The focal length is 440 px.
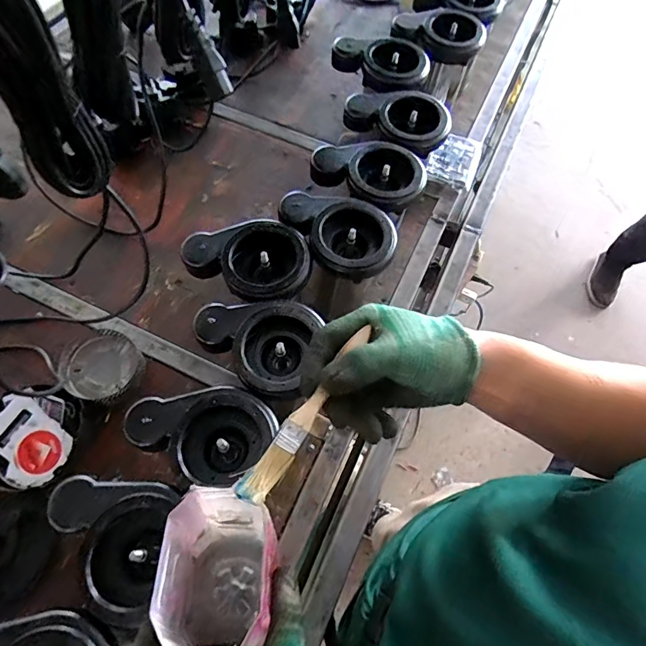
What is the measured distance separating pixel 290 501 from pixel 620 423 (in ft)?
1.395

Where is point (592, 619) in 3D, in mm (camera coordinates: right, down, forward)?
(125, 137, 204)

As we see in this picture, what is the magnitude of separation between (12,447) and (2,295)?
0.269m

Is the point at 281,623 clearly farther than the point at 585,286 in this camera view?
No

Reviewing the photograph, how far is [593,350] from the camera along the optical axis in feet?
5.204

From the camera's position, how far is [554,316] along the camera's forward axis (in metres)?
1.588

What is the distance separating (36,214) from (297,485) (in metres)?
0.670

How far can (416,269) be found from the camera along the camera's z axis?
793 mm

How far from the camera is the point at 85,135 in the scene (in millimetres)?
416

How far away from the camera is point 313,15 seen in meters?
1.047

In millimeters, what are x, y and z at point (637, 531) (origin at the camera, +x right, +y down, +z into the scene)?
(156, 103, 219)

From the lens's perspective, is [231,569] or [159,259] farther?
[159,259]

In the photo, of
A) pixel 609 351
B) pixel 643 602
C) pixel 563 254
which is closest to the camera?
pixel 643 602

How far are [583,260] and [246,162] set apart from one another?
151.6 centimetres

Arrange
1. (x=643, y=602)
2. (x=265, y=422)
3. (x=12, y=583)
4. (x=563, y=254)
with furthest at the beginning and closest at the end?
(x=563, y=254) → (x=12, y=583) → (x=265, y=422) → (x=643, y=602)

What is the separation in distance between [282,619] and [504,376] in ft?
0.795

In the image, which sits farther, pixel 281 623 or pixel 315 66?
pixel 315 66

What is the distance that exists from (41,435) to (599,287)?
1.729 meters

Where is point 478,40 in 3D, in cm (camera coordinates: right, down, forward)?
(28.4, -51.6, 80.4)

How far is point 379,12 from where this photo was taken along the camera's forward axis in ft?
3.522

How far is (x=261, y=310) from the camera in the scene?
0.537m

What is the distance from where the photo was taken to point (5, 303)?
720mm

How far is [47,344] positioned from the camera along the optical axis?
0.688 m
